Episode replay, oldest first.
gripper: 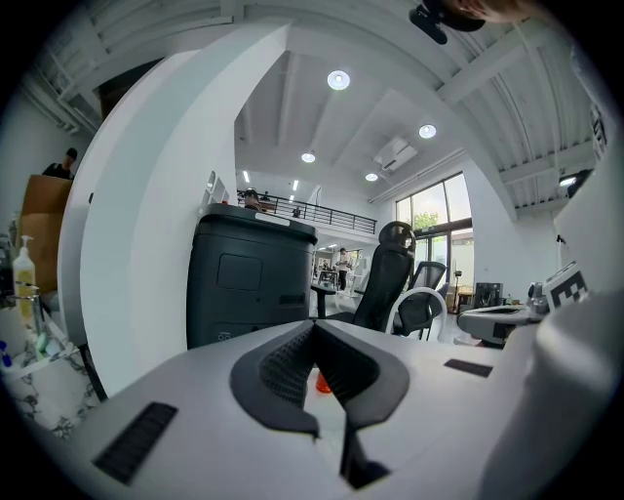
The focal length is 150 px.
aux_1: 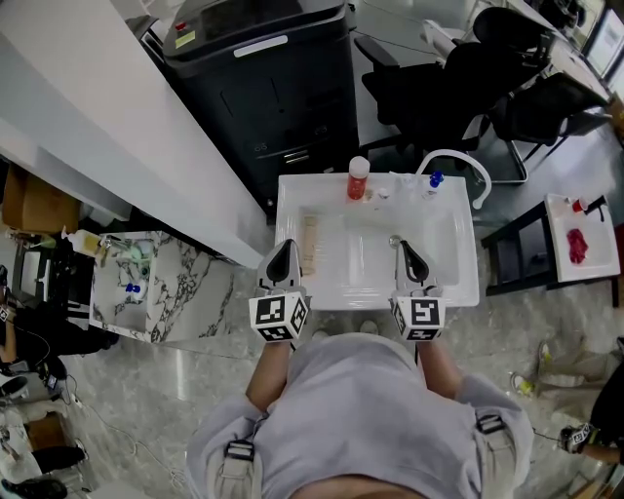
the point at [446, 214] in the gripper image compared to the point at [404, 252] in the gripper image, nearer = the point at [404, 252] in the gripper image
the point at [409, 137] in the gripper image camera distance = 3.68 metres
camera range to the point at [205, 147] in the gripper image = 0.31 metres
